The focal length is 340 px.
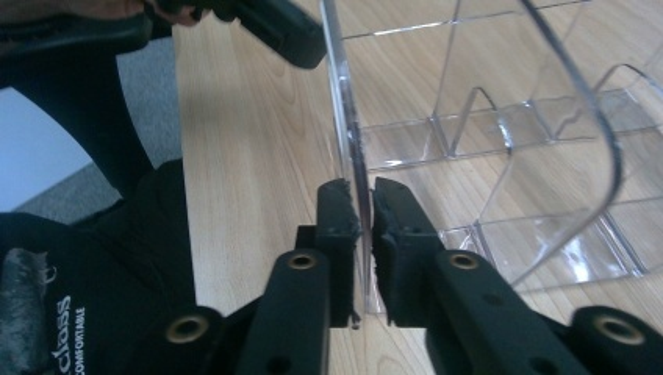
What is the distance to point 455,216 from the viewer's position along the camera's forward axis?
22.7cm

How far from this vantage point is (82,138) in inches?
16.19

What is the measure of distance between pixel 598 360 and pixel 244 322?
5.8 centimetres

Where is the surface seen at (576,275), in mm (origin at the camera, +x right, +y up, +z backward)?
(145, -52, -199)

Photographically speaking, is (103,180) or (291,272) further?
(103,180)

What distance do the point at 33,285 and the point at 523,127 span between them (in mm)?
394

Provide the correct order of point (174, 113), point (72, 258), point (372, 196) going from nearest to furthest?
point (372, 196)
point (72, 258)
point (174, 113)

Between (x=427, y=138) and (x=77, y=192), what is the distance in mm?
1145

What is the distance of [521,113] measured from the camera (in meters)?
0.27

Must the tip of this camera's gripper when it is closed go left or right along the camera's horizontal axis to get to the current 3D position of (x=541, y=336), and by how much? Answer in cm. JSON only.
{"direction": "right", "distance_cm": 2.3}

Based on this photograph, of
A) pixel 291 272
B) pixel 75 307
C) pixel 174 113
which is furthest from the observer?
pixel 174 113

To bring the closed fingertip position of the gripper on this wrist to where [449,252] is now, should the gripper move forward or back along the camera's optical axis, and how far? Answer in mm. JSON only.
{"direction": "back", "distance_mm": 40}

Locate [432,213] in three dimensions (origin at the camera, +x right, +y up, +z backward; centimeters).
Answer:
(6.9, -1.8, -23.0)

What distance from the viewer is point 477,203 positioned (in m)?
0.23

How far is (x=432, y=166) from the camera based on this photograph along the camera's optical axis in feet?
0.82

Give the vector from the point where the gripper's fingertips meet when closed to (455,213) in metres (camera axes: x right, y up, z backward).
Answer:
(0.075, -0.011, -0.116)

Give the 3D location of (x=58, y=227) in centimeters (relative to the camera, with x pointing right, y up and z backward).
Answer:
(-23.7, -3.5, -29.4)

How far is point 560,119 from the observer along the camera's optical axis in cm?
25.9

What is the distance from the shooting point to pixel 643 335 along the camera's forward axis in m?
0.05

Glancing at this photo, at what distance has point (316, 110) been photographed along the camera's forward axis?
29.2 cm

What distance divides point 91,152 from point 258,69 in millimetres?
269

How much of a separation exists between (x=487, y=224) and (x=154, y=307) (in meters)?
0.27

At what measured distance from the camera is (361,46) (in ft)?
1.09

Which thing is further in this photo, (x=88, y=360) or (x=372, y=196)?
(x=88, y=360)

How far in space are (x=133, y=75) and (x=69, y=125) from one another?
1146 mm

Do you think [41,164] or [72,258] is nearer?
[72,258]

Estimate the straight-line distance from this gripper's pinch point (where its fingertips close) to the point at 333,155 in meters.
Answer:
0.15
